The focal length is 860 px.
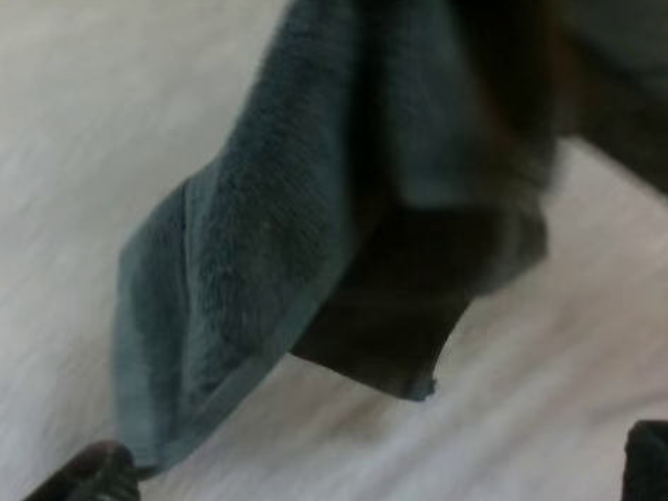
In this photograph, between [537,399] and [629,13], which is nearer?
[537,399]

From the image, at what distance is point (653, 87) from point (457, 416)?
910mm

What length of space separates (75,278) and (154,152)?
12.5cm

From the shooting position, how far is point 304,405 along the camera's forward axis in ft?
1.576

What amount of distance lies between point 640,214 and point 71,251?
42.5 centimetres

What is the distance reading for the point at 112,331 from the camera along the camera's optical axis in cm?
48.7

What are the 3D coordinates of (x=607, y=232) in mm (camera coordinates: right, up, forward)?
(206, 13, 648)

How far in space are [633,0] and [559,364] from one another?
2.632ft

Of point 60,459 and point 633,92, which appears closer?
point 60,459

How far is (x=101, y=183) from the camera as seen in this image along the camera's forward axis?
565 millimetres

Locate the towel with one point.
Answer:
[300, 208]

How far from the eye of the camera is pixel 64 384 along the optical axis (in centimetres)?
45.8

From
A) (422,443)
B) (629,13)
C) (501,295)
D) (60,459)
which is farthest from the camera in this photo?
(629,13)

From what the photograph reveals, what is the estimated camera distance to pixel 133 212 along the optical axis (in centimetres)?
55.3

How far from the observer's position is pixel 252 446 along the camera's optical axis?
45.6 cm

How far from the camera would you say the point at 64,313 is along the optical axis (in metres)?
0.489

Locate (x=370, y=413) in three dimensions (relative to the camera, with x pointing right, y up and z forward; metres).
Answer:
(0.021, -0.093, 0.487)

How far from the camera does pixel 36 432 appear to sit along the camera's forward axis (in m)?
0.436
